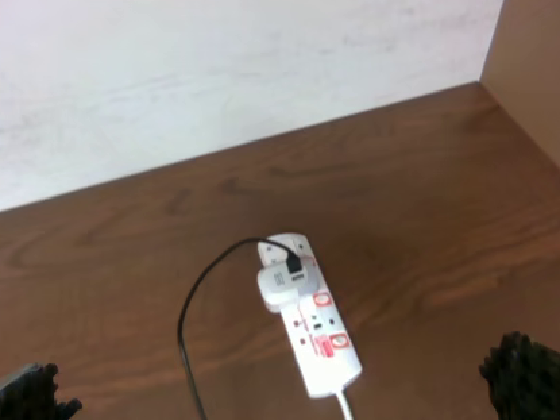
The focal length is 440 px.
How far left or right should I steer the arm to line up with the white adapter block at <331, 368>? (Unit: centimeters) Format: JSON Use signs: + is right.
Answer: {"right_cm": 8.0}
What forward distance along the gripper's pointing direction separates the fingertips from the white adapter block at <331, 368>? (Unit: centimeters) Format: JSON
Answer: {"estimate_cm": 30.1}
